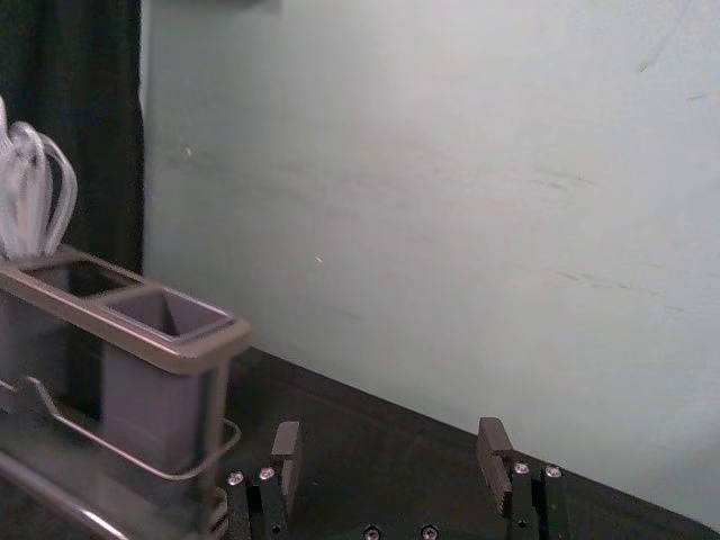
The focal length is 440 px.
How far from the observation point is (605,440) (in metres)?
0.730

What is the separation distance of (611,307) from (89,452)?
0.696m

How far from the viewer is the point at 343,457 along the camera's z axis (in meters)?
0.417

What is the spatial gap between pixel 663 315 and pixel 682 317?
0.025m

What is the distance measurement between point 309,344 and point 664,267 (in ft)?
2.048

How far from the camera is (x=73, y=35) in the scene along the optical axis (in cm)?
78.6

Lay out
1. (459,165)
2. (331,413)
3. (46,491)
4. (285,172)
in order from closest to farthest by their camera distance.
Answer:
(46,491), (331,413), (459,165), (285,172)

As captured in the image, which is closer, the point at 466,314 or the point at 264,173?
the point at 466,314

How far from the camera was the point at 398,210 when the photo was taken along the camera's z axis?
2.530 ft

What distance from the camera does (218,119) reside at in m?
0.857

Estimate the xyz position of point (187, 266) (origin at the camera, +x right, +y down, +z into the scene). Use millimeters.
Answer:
(-376, -11, 967)

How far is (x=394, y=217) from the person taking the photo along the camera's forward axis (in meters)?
0.778

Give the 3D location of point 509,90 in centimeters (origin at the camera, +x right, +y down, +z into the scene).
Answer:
(22.6, -27.4, 66.7)

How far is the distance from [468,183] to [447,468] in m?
0.453

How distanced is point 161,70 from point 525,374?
90.1cm

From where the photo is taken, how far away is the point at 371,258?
0.810m

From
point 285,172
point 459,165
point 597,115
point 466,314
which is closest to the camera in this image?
point 597,115

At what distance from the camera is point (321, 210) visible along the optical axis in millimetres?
824

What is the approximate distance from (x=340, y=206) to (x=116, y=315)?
23.23 inches

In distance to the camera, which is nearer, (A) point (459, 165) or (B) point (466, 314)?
(A) point (459, 165)

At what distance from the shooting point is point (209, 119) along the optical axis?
0.864 metres

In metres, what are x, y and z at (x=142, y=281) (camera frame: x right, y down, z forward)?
(-0.149, 0.007, 0.302)
